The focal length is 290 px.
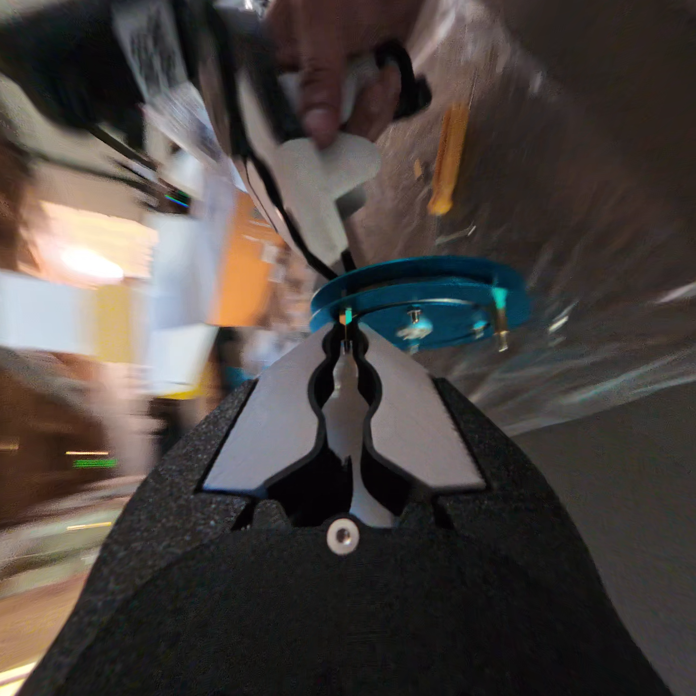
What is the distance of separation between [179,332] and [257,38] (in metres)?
0.536

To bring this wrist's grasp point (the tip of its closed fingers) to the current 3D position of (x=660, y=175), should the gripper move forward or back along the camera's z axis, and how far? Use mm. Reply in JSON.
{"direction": "back", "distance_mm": 21}

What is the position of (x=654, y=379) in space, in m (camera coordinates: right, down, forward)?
(0.140, 0.014, 0.133)

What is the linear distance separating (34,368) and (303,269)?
251.28 inches

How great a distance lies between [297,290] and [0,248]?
666.4 centimetres

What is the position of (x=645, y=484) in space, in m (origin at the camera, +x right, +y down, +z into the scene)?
(0.139, 0.064, 0.136)

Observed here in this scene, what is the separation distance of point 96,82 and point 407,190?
208 mm

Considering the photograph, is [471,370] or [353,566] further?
[471,370]

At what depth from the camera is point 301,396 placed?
0.087 meters

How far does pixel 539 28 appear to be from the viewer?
6.70 inches

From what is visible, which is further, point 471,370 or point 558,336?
point 471,370

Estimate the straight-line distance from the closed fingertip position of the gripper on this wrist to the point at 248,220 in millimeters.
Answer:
336

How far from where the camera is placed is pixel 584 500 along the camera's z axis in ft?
0.511

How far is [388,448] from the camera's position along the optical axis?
0.072m

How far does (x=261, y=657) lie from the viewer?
3.9 centimetres

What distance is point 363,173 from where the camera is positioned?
0.149 m

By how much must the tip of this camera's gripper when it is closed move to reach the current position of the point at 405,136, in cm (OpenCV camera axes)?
(5.0, -17.1, 10.3)

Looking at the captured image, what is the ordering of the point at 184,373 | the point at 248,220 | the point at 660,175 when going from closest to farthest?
the point at 660,175 < the point at 248,220 < the point at 184,373

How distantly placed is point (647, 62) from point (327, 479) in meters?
0.389

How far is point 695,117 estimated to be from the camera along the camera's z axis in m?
0.123

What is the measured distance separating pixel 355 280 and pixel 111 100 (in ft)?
0.519

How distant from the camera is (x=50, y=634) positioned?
164.4cm

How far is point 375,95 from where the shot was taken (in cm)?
17.0

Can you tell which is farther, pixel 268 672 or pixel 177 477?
pixel 177 477

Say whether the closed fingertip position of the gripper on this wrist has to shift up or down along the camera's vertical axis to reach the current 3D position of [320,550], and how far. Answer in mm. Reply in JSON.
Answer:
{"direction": "down", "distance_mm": 49}

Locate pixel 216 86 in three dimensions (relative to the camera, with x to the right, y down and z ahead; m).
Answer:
(-0.067, -0.133, 0.148)

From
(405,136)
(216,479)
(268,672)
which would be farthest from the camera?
(405,136)
